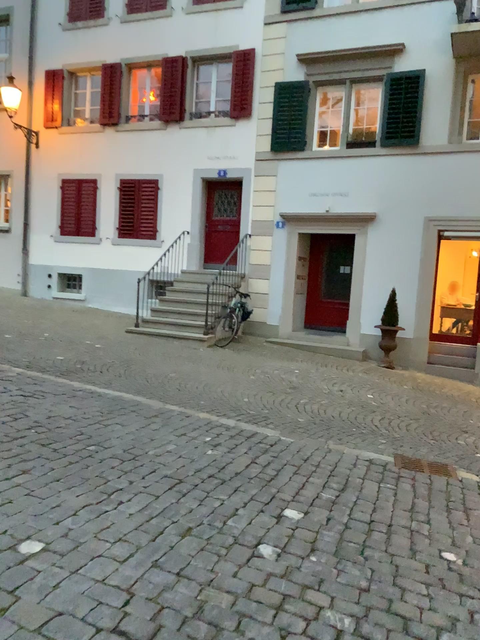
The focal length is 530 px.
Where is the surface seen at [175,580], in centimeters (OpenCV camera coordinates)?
(-29, 121, 239)

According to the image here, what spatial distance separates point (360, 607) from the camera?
2404mm

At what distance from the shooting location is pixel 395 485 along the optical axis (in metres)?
4.22

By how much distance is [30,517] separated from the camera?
2.79 meters

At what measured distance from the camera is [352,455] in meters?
4.90

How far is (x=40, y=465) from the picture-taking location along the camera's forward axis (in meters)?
3.53

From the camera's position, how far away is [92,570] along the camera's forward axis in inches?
93.5

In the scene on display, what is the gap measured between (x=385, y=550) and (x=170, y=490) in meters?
1.37

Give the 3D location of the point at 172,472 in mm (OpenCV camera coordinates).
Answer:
(-476, 1141, 3793)

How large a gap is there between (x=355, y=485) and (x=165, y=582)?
212 cm

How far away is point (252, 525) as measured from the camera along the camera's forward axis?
10.2 ft

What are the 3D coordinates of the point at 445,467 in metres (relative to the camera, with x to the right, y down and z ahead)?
(1.85, 1.39, 4.76)

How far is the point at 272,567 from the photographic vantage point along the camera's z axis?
263cm

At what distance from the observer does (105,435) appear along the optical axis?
4391 millimetres
